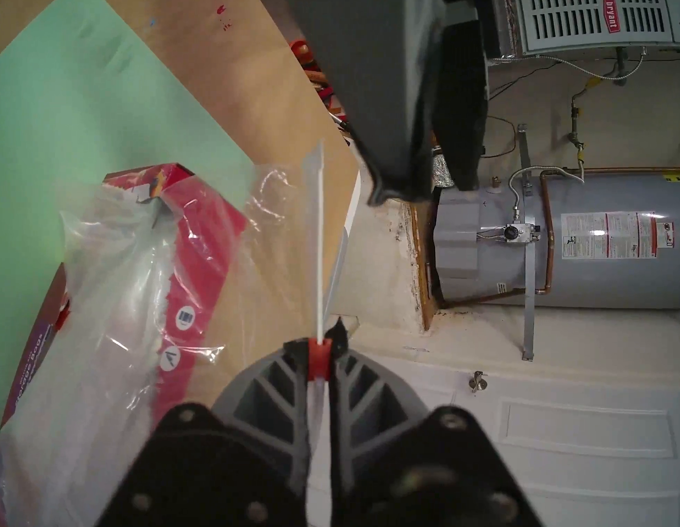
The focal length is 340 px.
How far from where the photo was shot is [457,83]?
5.56 inches

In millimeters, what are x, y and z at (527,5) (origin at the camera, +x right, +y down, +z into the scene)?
(612, -825, 941)

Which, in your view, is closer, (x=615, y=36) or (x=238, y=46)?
(x=238, y=46)

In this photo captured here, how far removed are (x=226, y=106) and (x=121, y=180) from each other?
0.14 metres

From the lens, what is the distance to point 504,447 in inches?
43.27

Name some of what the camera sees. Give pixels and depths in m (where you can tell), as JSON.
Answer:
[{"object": "long red cardboard box", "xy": [206, 228], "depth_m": 0.187}, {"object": "clear ziplock bag", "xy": [107, 329]}]

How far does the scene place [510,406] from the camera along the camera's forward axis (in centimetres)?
124.4

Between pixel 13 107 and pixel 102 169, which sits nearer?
pixel 13 107

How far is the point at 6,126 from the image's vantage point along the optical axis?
142 millimetres

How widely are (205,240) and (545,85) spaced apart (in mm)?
1991

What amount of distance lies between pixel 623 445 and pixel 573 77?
1.62 m

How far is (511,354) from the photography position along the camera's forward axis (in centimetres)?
145.9

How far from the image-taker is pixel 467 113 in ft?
0.46

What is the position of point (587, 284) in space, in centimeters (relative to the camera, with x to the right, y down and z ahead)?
(105.4, 9.1, 136.8)

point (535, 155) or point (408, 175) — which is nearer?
point (408, 175)

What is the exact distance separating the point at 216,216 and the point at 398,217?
131.0 cm

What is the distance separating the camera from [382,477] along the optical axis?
0.204 ft

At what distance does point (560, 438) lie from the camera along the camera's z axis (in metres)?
1.07
